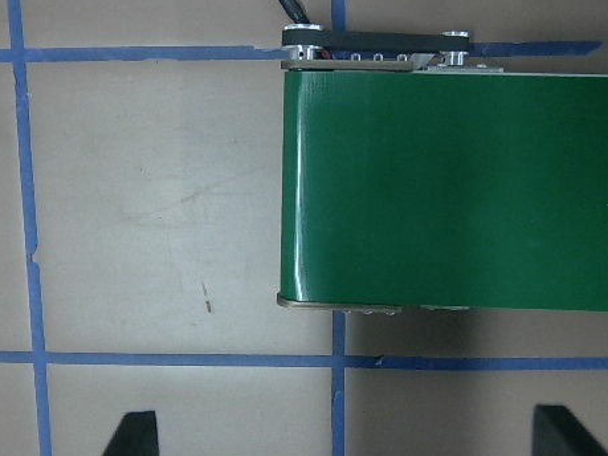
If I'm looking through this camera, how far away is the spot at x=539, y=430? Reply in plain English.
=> Close to 144 millimetres.
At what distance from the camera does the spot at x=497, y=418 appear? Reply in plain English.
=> Approximately 495 millimetres.
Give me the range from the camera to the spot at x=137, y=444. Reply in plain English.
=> That's 130 millimetres.
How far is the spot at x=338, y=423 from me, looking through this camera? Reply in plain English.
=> Close to 500 millimetres.
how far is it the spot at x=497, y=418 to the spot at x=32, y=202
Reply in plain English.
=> Straight line: 401 millimetres.
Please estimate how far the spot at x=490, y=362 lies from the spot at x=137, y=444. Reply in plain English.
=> Close to 403 millimetres.
